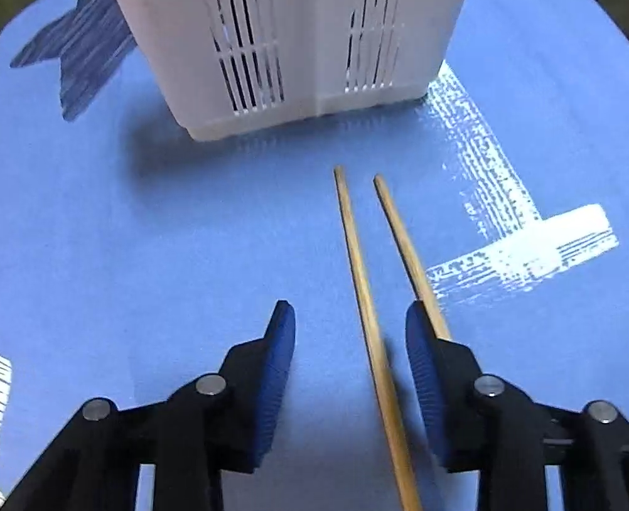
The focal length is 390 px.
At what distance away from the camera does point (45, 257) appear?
172mm

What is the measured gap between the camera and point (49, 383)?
0.500 ft

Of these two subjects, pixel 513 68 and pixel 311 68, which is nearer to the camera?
pixel 311 68

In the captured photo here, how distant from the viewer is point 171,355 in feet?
0.515

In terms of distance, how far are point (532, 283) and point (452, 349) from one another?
3.70 inches

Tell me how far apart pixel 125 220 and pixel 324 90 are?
11.6 cm

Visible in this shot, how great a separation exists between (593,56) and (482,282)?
21.4 centimetres

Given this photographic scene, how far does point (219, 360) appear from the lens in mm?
156

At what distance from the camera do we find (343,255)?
168 millimetres

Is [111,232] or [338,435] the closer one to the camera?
[338,435]

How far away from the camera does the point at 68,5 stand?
9.66 inches

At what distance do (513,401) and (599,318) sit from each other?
127 millimetres

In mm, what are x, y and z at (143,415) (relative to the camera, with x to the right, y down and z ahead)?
(-39, 37, 76)

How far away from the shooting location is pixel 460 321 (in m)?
0.157

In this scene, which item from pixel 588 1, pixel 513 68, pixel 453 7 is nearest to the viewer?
pixel 453 7

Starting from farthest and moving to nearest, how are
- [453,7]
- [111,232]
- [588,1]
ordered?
[588,1] > [111,232] > [453,7]

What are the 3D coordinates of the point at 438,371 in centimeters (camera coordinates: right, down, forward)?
(2.9, 2.8, 8.6)

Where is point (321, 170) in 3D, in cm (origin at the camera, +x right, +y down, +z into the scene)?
(0.3, -4.0, 18.1)

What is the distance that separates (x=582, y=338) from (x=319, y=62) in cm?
17.7

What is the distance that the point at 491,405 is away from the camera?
7.1 centimetres

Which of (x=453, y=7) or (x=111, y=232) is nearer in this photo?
(x=453, y=7)

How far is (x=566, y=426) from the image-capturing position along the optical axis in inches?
2.57

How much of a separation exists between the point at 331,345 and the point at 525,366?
0.286 ft
